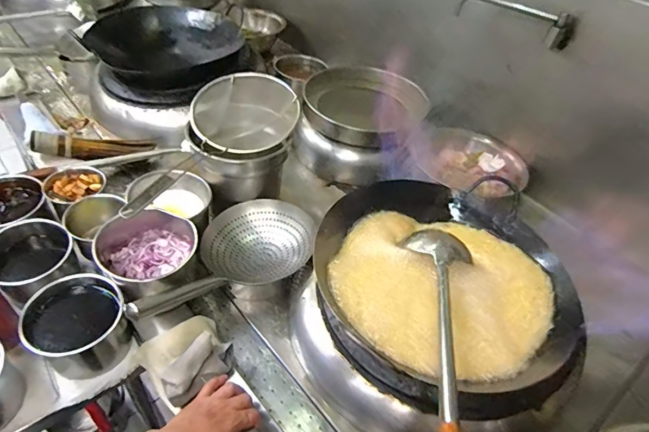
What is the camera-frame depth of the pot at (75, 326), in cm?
74.0
